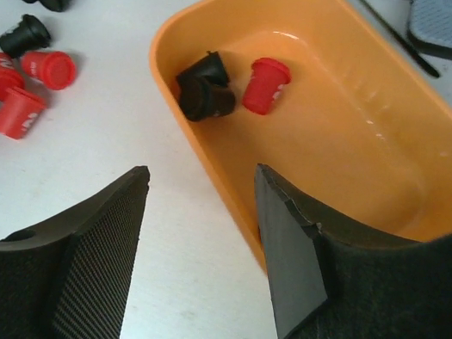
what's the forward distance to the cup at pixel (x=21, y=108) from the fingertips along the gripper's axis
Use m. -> 0.124m
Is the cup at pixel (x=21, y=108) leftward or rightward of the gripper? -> left
